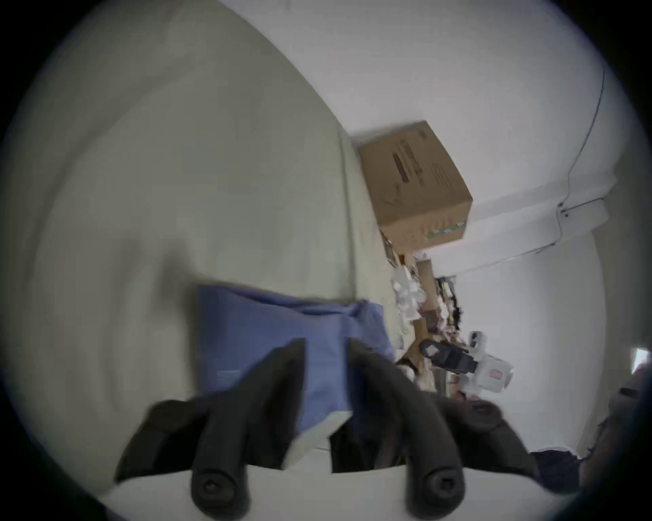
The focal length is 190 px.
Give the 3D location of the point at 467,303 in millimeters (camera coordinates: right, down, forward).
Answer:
(2417, 714, 2690)

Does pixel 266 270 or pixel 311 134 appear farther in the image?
pixel 311 134

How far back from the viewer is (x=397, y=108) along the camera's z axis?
818mm

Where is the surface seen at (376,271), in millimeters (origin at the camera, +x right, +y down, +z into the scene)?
(169, 35, 641)

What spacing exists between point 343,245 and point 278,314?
277mm

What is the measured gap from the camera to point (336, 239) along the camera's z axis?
0.41 m

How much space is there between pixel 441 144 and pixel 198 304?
1.24 m

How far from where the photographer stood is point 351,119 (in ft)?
2.96

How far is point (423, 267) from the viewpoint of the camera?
183.6 centimetres

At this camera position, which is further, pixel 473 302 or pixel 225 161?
pixel 473 302

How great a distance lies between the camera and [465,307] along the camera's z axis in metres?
2.70

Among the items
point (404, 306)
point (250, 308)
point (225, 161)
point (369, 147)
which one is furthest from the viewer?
point (369, 147)

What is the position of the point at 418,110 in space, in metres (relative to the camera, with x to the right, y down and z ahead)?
(0.537, -0.882, 0.812)

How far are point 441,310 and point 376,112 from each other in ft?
6.87

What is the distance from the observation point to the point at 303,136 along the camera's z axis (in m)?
0.41

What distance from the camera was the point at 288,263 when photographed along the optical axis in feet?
0.84

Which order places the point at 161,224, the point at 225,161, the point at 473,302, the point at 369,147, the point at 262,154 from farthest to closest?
the point at 473,302, the point at 369,147, the point at 262,154, the point at 225,161, the point at 161,224

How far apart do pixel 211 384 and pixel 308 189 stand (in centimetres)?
34.6

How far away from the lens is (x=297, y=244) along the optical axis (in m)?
0.29

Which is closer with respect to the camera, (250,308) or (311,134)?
(250,308)

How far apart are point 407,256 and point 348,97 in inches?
46.51

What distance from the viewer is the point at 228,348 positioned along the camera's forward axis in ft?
0.45

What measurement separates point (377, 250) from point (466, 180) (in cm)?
146.2
